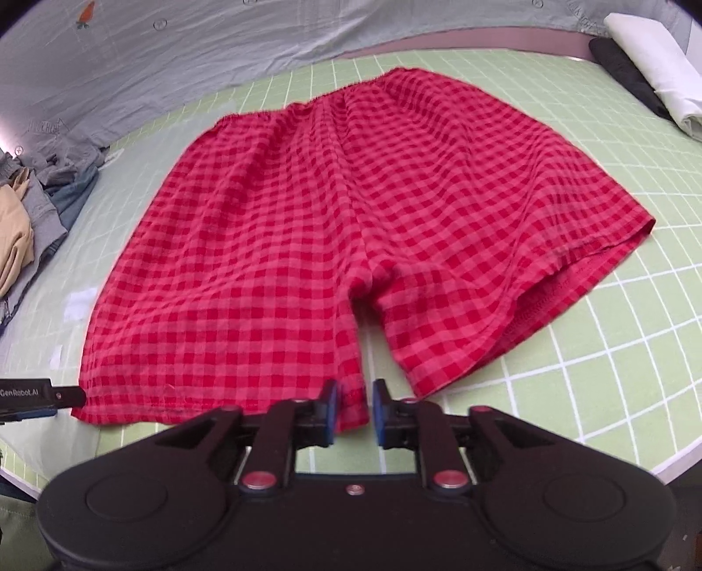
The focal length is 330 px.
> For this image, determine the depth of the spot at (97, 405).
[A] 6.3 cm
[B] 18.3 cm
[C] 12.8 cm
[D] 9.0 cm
B
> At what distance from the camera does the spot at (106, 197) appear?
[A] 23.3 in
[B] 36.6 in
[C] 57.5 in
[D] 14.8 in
D
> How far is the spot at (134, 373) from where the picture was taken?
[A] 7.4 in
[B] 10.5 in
A
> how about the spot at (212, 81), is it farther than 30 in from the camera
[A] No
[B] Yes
A
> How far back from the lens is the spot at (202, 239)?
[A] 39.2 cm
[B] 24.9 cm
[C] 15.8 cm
B
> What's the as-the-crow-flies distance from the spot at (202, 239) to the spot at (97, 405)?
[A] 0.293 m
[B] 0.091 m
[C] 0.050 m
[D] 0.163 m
D
